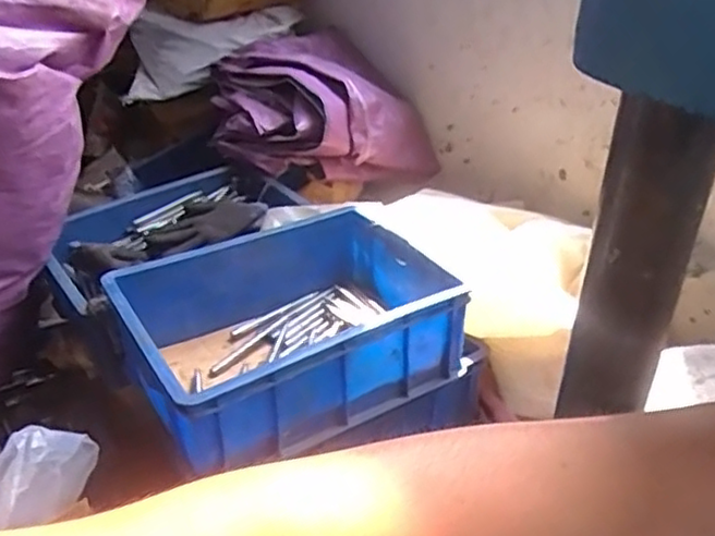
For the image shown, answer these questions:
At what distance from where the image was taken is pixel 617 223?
460mm

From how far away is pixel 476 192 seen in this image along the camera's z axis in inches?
54.05

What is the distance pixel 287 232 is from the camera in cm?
104.1

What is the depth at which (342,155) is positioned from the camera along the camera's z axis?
4.067 feet

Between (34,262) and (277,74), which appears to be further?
(277,74)

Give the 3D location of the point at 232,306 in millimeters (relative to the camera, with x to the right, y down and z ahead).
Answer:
(-180, 56, 1035)

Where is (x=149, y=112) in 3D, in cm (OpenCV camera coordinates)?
(-43.0, -32.2, 148.8)

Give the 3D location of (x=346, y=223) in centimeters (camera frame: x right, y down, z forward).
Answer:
(-1.7, -6.5, 105.8)

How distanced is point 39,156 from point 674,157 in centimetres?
73.4

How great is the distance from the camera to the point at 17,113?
814 mm

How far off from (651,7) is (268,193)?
87.9cm

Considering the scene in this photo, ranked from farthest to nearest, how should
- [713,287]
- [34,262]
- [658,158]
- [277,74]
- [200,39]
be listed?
1. [200,39]
2. [277,74]
3. [713,287]
4. [34,262]
5. [658,158]

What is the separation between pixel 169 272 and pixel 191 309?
71 millimetres

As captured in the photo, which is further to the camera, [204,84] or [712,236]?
[204,84]

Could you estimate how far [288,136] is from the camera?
1.21m

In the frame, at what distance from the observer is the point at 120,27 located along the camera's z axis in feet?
3.03

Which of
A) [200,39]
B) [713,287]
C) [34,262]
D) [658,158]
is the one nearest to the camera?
[658,158]

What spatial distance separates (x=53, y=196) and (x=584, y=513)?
83.9 cm

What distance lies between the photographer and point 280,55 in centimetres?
132.8

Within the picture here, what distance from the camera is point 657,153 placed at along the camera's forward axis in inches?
16.49

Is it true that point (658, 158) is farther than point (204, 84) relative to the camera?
No

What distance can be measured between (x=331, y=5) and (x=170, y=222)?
0.65m

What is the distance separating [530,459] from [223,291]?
77.8cm
